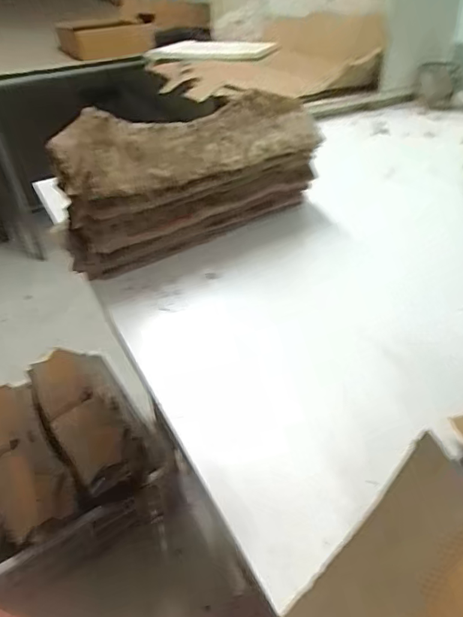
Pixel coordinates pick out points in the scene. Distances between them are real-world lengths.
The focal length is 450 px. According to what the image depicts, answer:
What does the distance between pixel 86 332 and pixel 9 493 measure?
2.417 ft

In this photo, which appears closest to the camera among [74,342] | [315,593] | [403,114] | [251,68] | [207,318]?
[315,593]

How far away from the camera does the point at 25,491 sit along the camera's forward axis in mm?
843

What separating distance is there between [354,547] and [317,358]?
443 mm

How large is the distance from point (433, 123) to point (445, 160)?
193 mm

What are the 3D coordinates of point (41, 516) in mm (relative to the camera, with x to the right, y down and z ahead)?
(-338, 369, 807)

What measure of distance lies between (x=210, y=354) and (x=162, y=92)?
2.977 feet

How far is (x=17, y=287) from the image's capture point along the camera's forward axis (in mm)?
1645

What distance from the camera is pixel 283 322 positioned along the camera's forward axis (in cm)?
60.9

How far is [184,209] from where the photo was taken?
1.785ft

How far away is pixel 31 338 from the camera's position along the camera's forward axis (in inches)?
59.87

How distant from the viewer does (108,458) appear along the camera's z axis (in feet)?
2.79

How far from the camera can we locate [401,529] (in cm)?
19.7

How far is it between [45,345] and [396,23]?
1338 mm

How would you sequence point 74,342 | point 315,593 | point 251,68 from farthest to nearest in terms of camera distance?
point 74,342 → point 251,68 → point 315,593

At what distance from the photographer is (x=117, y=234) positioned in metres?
0.51

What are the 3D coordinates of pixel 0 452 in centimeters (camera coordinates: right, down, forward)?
(-45.2, 28.2, 88.9)

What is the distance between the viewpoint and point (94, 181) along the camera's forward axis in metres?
0.49

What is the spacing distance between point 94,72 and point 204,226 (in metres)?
1.45

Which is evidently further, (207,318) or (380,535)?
(207,318)

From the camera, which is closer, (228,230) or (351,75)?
(228,230)

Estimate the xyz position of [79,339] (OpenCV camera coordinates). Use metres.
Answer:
(-0.505, 0.105, 1.508)
